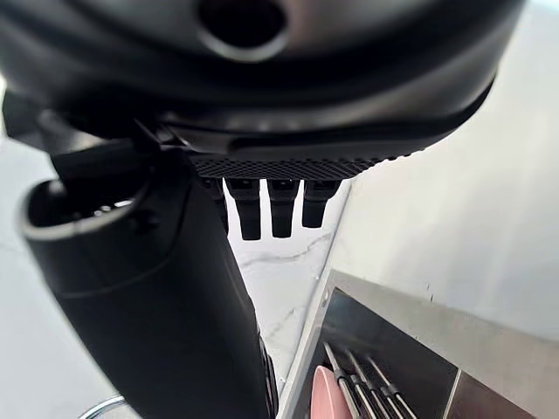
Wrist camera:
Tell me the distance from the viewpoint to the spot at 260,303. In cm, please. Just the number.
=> 54.7
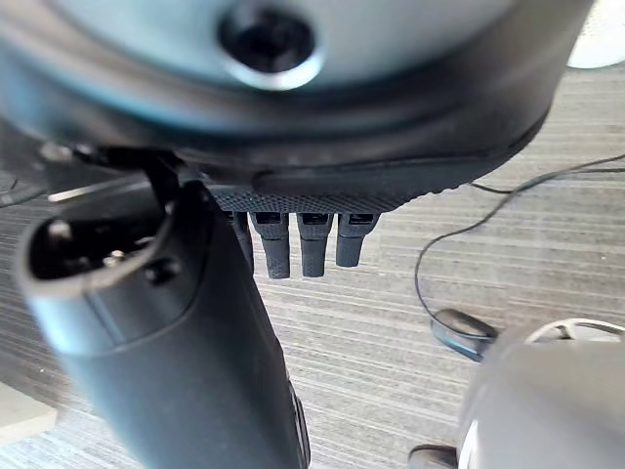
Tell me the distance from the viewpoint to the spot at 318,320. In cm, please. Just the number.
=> 64.4
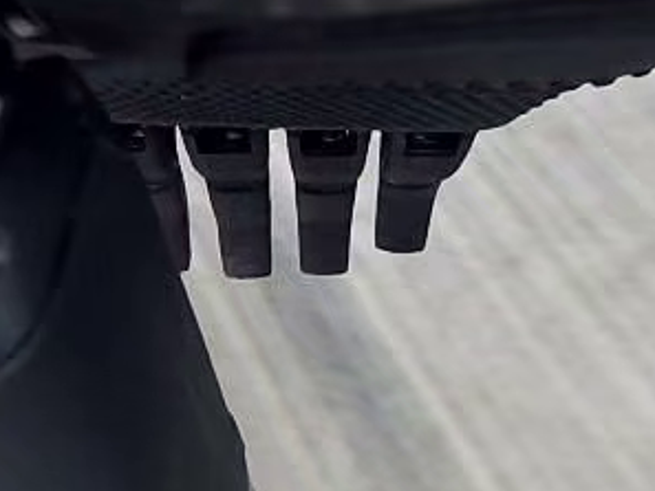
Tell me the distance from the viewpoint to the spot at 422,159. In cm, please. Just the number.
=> 13.2
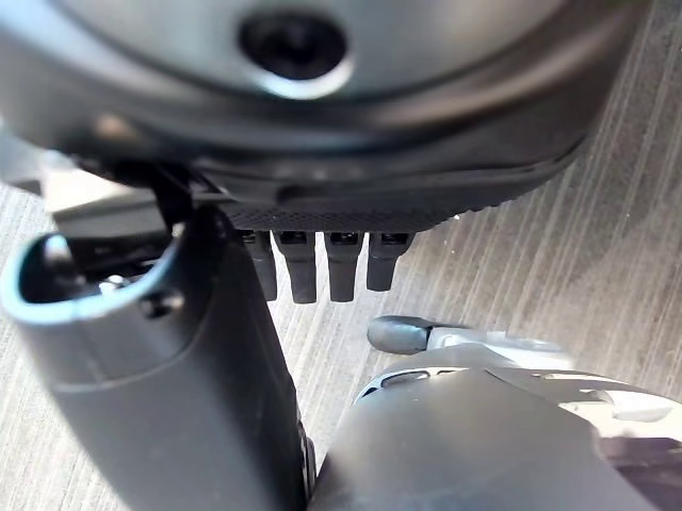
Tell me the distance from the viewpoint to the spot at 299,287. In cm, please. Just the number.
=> 17.0
